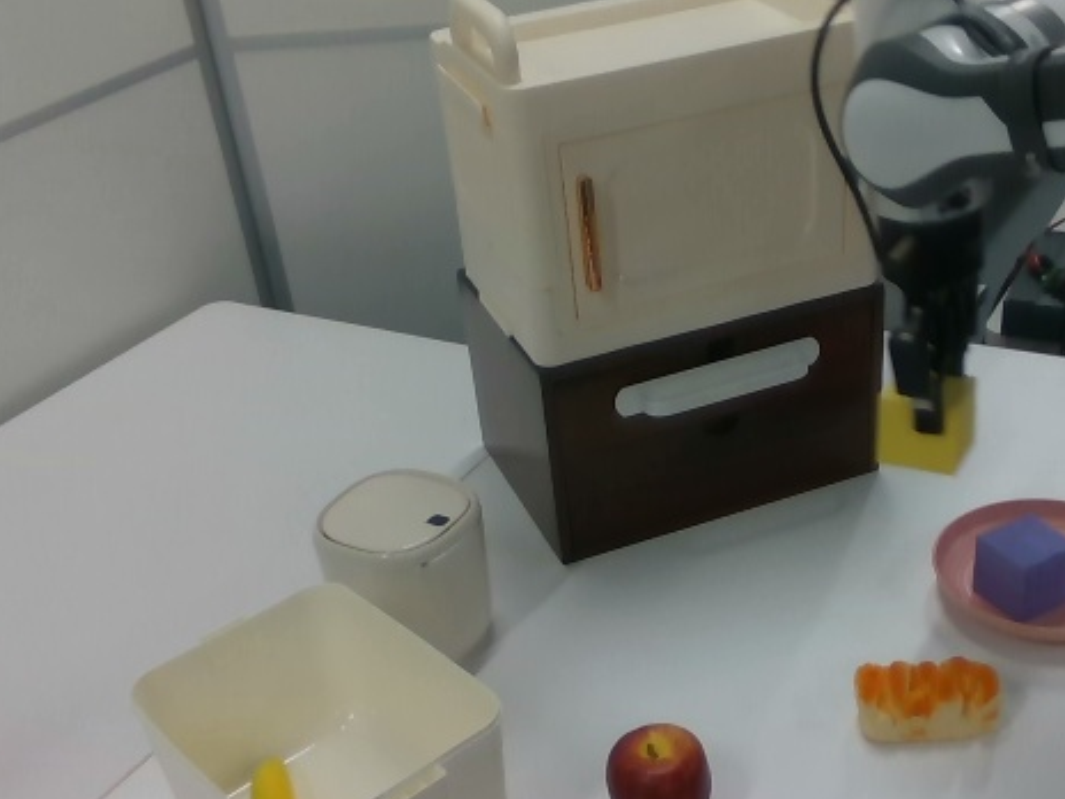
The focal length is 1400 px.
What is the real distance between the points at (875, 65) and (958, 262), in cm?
21.2
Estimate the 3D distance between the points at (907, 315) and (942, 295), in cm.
3.2
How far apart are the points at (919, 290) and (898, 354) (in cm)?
4.9
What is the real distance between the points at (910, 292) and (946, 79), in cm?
24.2
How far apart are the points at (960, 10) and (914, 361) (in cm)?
25.0
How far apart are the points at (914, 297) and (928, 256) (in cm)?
3.5
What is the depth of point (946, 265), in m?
1.006
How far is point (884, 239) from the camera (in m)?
1.024
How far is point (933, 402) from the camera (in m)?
1.064
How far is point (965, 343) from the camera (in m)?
1.098
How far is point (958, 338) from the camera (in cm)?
109.3
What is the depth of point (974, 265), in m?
1.015
